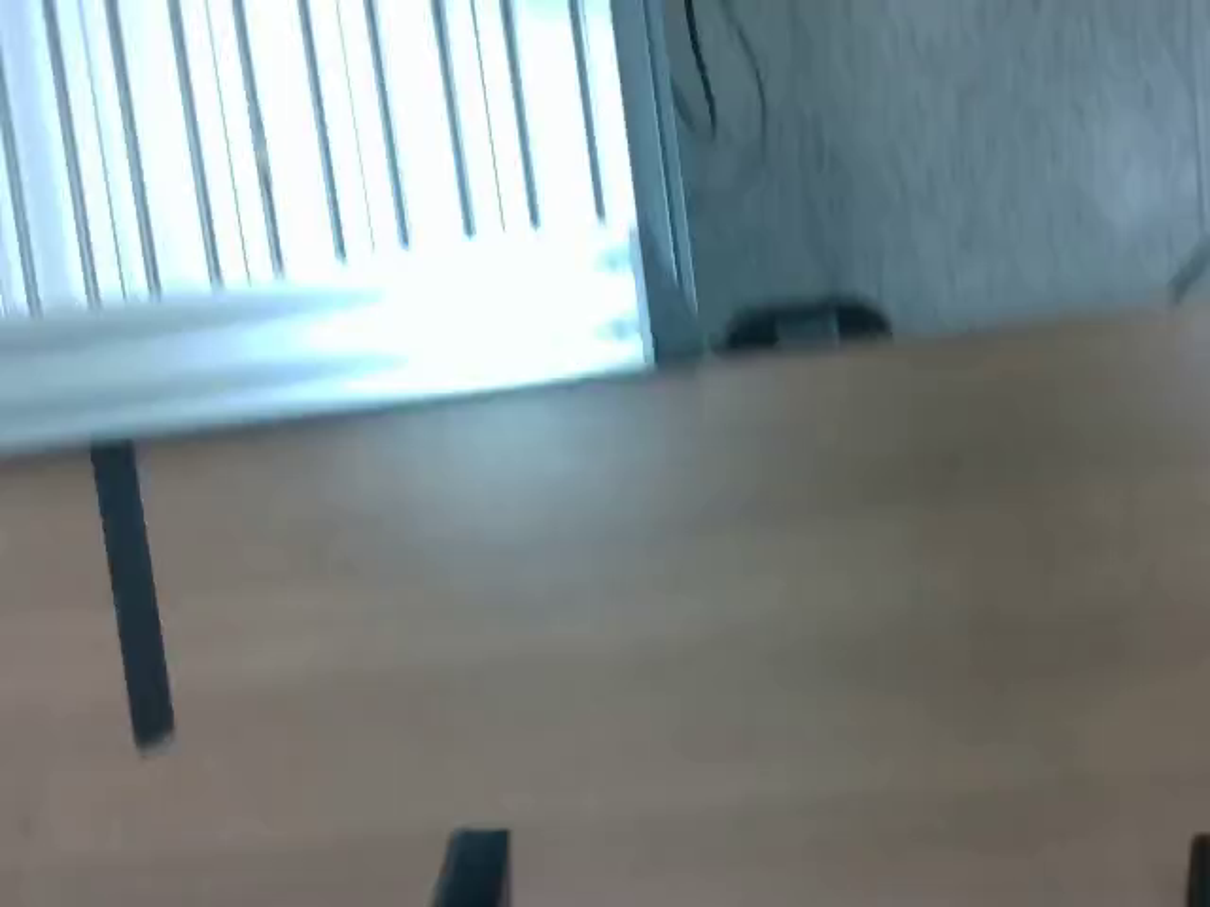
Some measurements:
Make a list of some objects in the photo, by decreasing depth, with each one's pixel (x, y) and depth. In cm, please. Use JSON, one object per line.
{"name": "black plastic object", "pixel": [825, 322], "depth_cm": 85.8}
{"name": "black strip", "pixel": [114, 467], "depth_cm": 60.3}
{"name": "white metal radiator", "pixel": [214, 212], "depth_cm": 52.1}

